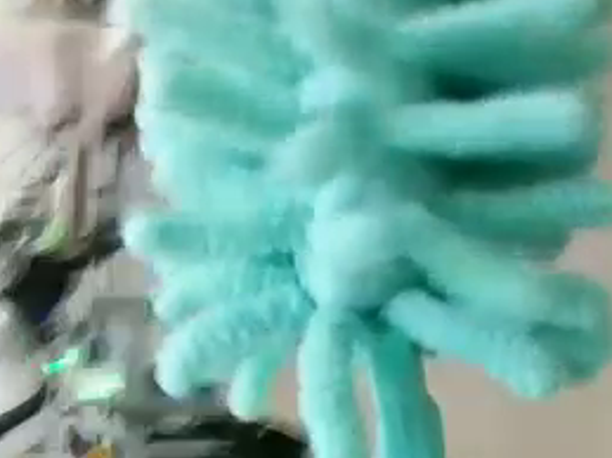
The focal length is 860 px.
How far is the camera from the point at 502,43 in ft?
0.34

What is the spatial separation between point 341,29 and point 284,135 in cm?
1.7

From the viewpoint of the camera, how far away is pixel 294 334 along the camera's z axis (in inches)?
4.58

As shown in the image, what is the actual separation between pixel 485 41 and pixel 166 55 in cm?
4.6

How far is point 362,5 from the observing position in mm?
106

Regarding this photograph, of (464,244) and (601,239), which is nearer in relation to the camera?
(464,244)

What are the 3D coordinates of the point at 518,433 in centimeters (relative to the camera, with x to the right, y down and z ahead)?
(15.3, 14.7, 59.0)

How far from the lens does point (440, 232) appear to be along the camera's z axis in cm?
10.4

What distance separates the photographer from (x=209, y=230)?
11.9 cm

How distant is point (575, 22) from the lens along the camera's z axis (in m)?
0.10

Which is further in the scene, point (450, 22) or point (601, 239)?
point (601, 239)

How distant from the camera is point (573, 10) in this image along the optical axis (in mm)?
100

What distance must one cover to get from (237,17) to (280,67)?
1.0 centimetres

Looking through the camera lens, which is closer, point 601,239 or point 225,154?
point 225,154

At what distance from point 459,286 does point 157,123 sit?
50 millimetres

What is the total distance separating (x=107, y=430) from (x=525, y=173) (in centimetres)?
252.3

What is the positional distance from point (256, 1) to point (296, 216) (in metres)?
0.03

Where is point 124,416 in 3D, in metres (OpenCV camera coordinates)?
(-0.537, 0.533, 2.404)

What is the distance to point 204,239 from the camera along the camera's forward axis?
120 millimetres

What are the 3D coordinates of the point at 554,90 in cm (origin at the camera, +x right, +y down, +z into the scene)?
(3.1, -1.8, 10.3)

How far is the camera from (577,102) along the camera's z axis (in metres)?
0.10
